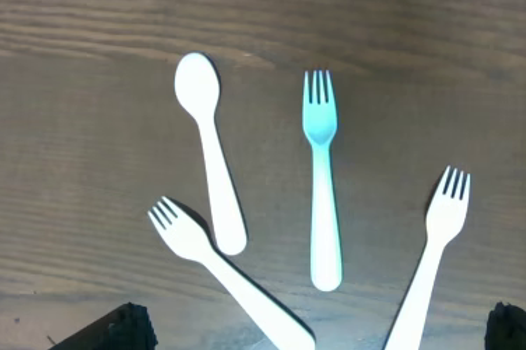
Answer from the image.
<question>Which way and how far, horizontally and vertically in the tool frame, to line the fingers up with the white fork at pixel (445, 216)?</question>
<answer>To line the gripper up with the white fork at pixel (445, 216) in its own frame, it should move 9.4 cm to the right and 10.1 cm down.</answer>
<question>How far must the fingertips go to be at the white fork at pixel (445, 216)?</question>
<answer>From the end effector fingertips to the white fork at pixel (445, 216) it is 24.8 cm.</answer>
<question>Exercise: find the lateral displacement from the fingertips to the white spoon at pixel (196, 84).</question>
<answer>To line the gripper up with the white spoon at pixel (196, 84), it needs to move 9.2 cm to the left.</answer>
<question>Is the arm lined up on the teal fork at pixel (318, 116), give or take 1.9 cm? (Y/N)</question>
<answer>N</answer>
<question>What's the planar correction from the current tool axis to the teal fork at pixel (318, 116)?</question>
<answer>To center the teal fork at pixel (318, 116) on the tool axis, the gripper moves 0.3 cm to the right and 4.3 cm down.</answer>
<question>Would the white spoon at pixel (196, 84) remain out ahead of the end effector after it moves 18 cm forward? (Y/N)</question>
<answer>Y</answer>
